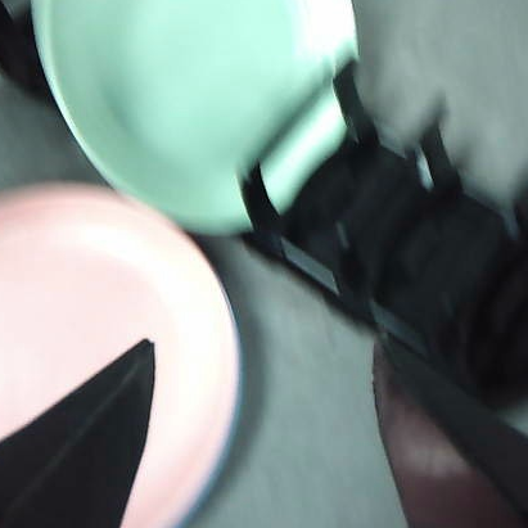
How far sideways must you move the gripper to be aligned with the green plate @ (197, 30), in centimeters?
3.7 centimeters left
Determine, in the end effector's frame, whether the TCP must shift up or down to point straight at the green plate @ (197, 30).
up
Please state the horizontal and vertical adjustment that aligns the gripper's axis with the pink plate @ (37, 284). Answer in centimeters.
13.4 centimeters left, 9.1 centimeters down
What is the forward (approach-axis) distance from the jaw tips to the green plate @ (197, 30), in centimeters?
24.9 centimeters
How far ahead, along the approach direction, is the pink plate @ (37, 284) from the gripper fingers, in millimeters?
207 millimeters
